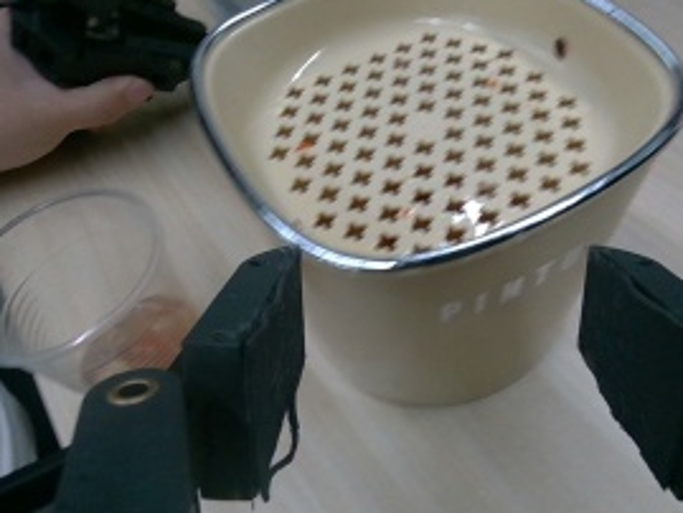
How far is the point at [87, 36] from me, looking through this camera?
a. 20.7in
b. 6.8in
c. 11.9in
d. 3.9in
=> c.
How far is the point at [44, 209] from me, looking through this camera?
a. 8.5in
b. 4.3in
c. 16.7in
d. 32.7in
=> a.
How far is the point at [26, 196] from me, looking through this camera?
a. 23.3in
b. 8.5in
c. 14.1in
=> c.
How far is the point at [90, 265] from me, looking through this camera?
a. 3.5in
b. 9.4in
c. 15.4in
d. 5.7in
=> b.
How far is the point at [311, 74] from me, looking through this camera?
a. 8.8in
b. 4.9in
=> a.
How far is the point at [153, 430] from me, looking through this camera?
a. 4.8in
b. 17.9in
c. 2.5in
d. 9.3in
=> c.
